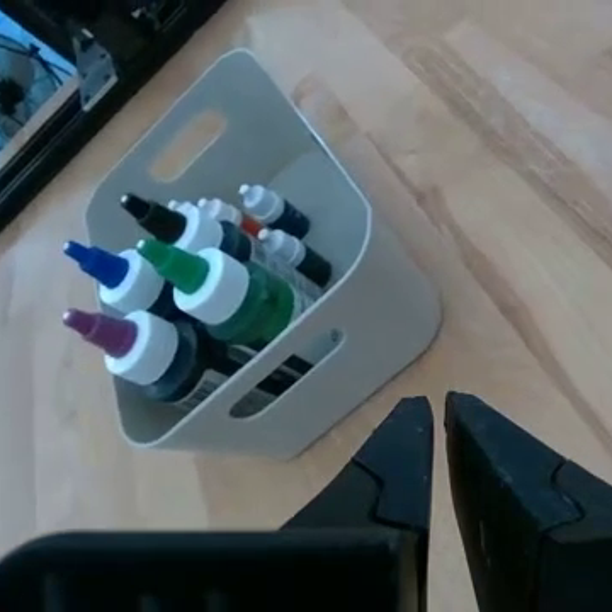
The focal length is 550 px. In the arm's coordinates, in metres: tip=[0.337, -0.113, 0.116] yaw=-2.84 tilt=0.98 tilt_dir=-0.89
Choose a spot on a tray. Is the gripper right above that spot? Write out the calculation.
Tray: pixel (376, 255)
Going straight down, the gripper lands at: (575, 514)
Gap right in the image: about -0.042 m
Gap up in the image: about 0.085 m
Image right, in the arm's axes = (cos(yaw), sin(yaw)) = (cos(-2.84), sin(-2.84)) = (-0.955, -0.297)
Image up, in the arm's axes = (-sin(yaw), cos(yaw)) = (0.297, -0.955)
Move = gap right * image right + gap up * image up = -0.042 * (-0.955, -0.297) + 0.085 * (0.297, -0.955) = (0.065, -0.069) m
Goal = tip + move = (0.337, -0.113) + (0.065, -0.069) = (0.402, -0.182) m
Distance to move = sqrt(0.065^2 + (-0.069)^2) = 0.095 m
Lined up (within 0.02 m)? 0.095 >= 0.02, so no
